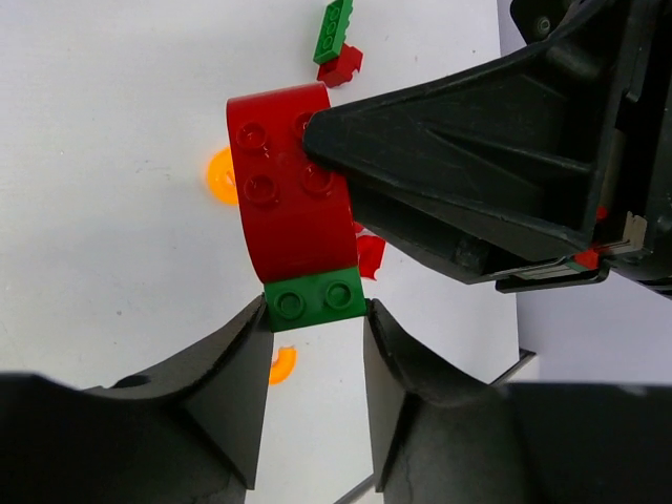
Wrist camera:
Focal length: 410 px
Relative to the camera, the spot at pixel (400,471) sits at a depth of sixty-four millimetres.
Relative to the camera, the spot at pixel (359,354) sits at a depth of four hundred seventy-four millimetres.
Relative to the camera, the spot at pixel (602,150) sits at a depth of one hundred nine millimetres.
